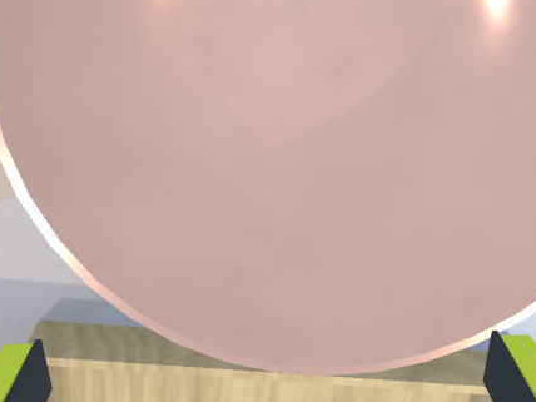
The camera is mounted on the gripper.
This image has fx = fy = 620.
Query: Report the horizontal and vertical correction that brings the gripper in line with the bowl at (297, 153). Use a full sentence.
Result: The gripper is lined up with the bowl once it moves 1.1 centimeters to the right and 0.4 centimeters up.
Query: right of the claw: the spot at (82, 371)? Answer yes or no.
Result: No
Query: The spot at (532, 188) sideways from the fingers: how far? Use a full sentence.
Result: The lateral offset of the spot at (532, 188) from the gripper fingertips is 8.1 centimeters to the right.
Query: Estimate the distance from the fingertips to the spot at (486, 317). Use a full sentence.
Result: Distance from the claw tips to the spot at (486, 317) is estimated at 8.9 centimeters.
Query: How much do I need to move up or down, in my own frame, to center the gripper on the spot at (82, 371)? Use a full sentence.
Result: On the wrist cam picture, the spot at (82, 371) is away from where the fingers aim, vertically, by 8.6 centimeters down.
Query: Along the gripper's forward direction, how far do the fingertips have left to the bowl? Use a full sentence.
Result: The gripper's remaining advance to be level with the bowl is 9.9 centimeters.
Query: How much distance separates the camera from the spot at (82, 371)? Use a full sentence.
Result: The z-distance from the camera to the spot at (82, 371) is 24.5 centimeters.
